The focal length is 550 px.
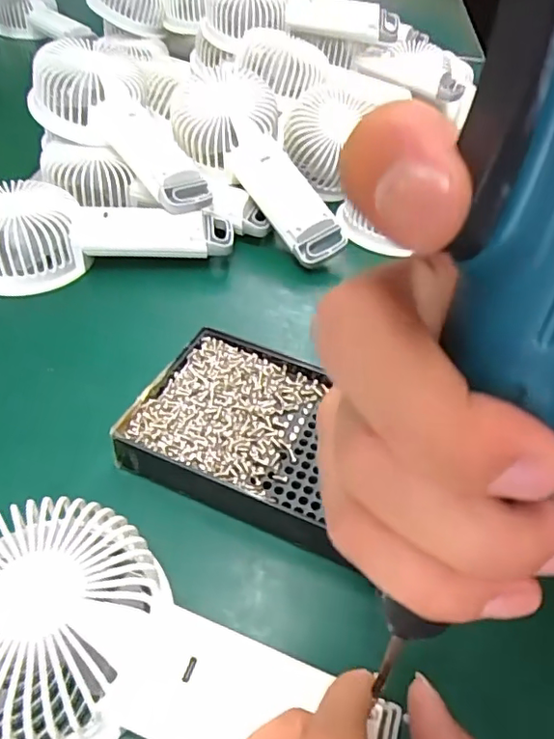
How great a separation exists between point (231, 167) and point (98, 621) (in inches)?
12.82

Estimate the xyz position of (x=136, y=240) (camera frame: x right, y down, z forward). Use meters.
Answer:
(-0.093, -0.086, 0.368)

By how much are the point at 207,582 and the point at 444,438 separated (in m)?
0.18

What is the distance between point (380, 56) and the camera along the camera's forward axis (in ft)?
1.73

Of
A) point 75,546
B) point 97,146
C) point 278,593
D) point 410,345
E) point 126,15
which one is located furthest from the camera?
point 126,15

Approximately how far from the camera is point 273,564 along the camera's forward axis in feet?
0.80

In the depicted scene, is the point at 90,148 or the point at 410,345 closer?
the point at 410,345

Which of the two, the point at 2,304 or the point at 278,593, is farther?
the point at 2,304

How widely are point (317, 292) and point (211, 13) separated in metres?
0.30

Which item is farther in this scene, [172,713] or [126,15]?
[126,15]

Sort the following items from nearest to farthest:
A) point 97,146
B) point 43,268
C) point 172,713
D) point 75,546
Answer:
point 172,713, point 75,546, point 43,268, point 97,146

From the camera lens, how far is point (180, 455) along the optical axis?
0.26 m

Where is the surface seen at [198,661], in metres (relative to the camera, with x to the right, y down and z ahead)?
(-0.027, 0.099, 0.187)

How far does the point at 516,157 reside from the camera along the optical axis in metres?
0.08

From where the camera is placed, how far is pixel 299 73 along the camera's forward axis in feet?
1.51

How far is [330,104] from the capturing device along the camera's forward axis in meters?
0.44

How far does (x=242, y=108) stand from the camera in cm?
41.2

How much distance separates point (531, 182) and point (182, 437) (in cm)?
20.9

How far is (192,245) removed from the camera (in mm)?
371

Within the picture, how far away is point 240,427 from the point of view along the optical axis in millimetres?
272

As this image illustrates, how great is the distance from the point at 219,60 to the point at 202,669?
0.52m

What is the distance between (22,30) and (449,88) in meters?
0.54

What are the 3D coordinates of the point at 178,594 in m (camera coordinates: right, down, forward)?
(-0.041, 0.094, 0.231)
